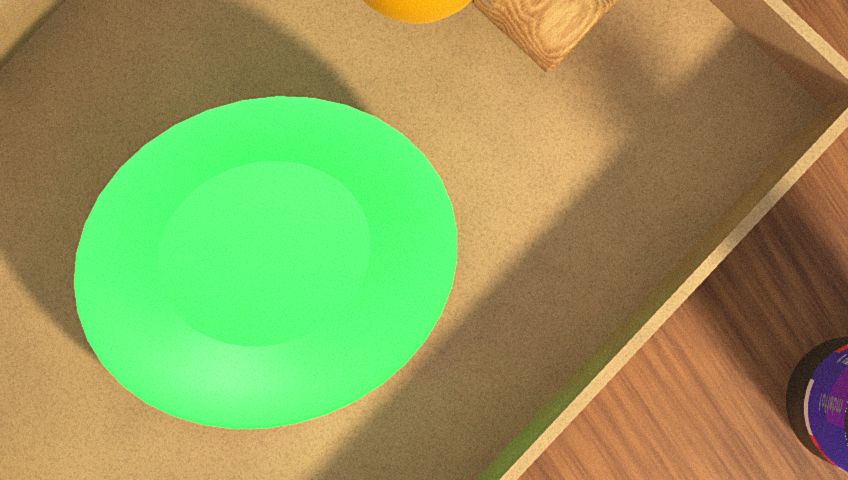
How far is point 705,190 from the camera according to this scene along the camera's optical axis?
2.684 ft

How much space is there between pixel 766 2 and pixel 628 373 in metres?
0.18

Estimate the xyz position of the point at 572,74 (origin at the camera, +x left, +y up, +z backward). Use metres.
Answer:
(-0.069, 0.077, -0.819)

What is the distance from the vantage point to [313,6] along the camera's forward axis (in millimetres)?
819

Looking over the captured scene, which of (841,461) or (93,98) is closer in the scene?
(841,461)

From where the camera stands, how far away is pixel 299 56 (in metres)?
0.82

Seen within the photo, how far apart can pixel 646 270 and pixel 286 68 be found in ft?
0.63

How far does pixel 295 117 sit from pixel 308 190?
4.3 cm

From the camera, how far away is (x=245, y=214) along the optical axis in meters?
0.77

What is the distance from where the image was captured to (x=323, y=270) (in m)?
0.79

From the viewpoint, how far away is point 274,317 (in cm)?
79.8

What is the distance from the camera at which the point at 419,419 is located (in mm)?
817

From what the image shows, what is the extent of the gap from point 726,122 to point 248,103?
231 mm

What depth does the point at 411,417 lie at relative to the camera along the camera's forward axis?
0.82 metres

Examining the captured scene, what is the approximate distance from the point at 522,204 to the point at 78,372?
219 mm

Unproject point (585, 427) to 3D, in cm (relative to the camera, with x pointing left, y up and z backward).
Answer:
(-7.5, -8.7, -82.0)

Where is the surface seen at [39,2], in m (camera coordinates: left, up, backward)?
(0.171, 0.106, -0.787)

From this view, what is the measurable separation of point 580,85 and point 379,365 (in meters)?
0.16

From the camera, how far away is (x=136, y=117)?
0.82m

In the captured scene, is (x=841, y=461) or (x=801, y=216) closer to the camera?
(x=841, y=461)
